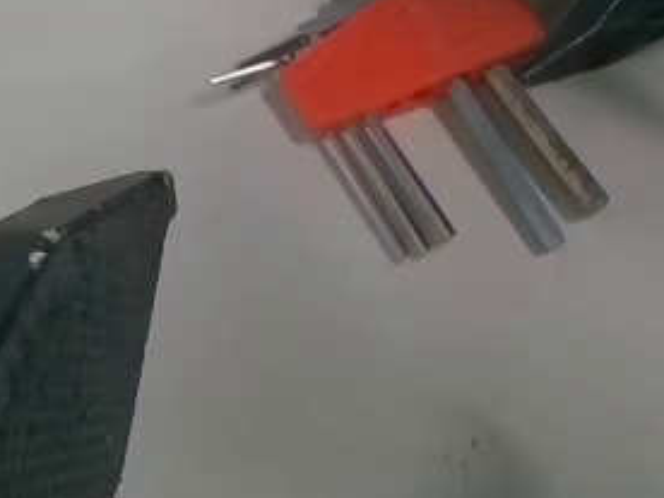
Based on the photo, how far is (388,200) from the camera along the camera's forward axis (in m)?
0.171

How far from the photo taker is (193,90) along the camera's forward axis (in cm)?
18.5

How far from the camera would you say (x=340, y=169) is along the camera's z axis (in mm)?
175

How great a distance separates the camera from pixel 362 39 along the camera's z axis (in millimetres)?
183

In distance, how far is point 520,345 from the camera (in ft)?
0.514

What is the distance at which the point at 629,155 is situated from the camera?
0.170m

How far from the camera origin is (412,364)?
0.514ft

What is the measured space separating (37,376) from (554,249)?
110 mm

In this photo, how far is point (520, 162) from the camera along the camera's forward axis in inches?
6.76

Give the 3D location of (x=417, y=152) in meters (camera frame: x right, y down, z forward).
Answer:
(0.016, -0.018, 0.175)

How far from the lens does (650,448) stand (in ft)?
0.478

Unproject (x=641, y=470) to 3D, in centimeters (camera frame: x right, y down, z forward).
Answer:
(4.7, 3.3, 14.4)

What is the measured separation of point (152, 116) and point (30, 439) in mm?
119

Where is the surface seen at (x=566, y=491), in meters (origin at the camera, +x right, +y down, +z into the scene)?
(0.035, 0.036, 0.144)
